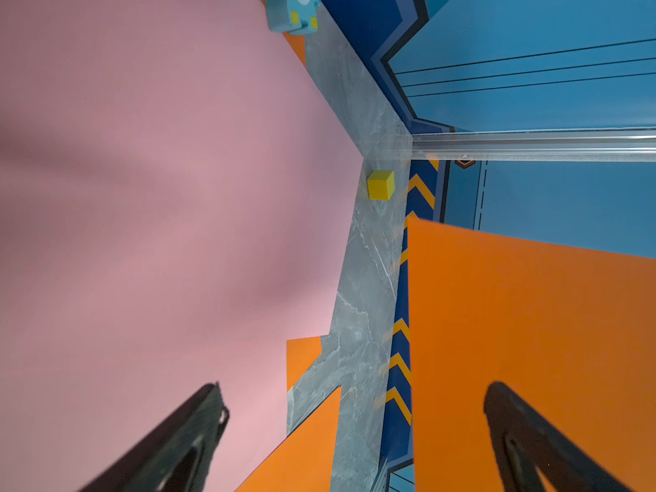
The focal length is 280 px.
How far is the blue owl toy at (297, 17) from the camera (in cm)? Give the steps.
Physical size ~ 3.6 cm
Edge pixels: (267, 17), (316, 17)
Size in pixels = 316 - 267 = 49 px
Distance from the camera = focal length * physical size / size in pixels = 280 * 3.6 / 49 = 20.6 cm
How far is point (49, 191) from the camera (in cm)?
10.1
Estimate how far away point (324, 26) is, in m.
0.247
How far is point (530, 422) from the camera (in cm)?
7.6
